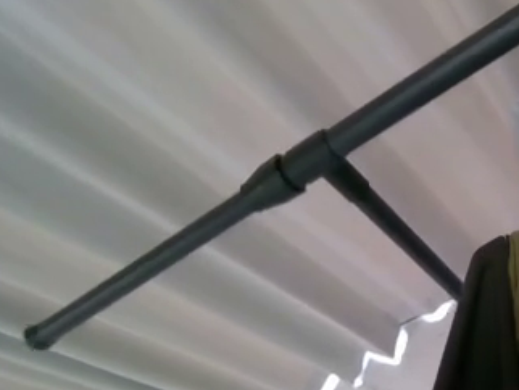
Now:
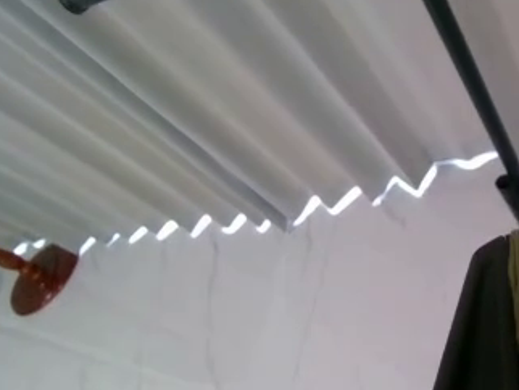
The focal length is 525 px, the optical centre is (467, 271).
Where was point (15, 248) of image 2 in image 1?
out of view
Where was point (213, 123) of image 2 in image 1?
[174, 364]
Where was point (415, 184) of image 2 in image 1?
[389, 353]
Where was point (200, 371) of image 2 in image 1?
out of view
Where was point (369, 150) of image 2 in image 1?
[335, 336]
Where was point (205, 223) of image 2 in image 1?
out of view
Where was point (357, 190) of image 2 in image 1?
[333, 378]
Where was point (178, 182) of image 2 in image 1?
out of view
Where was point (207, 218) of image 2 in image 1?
out of view
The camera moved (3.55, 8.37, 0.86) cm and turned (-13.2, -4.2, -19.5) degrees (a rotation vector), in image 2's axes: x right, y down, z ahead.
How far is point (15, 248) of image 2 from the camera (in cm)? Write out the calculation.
Match in image 1: out of view, so can't triangulate
Depth by eye ≈ 248.0 cm
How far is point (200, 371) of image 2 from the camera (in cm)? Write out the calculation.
Match in image 1: out of view, so can't triangulate
Depth by eye ≈ 176.7 cm
